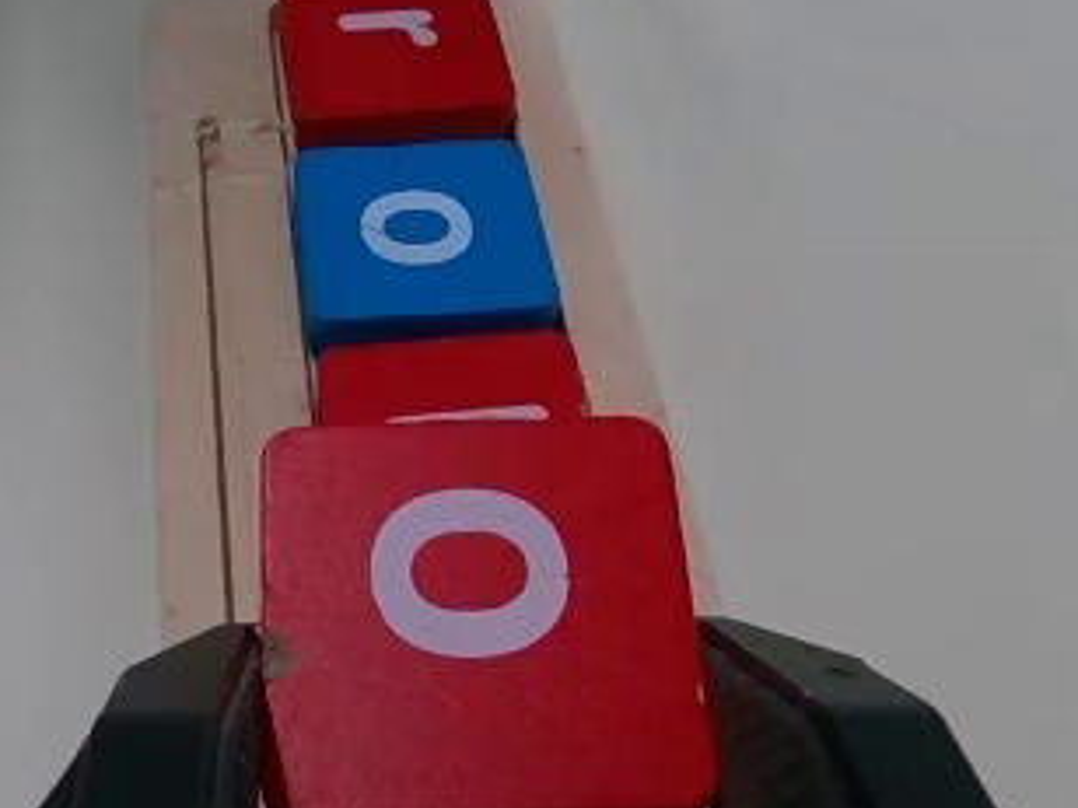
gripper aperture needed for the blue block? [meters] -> 0.031 metres.
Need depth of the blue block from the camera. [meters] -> 0.178 metres.
